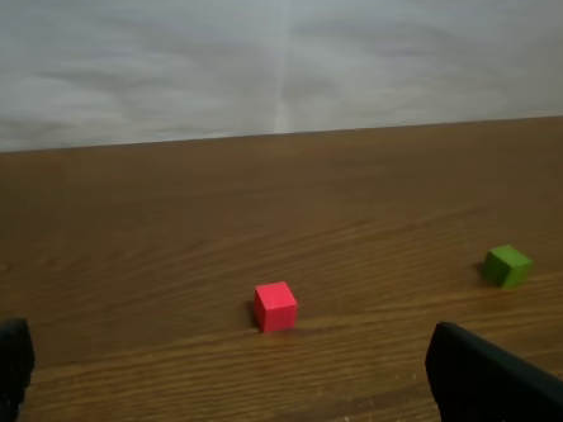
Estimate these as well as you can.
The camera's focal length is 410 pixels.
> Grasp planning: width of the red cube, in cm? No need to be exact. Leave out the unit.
3
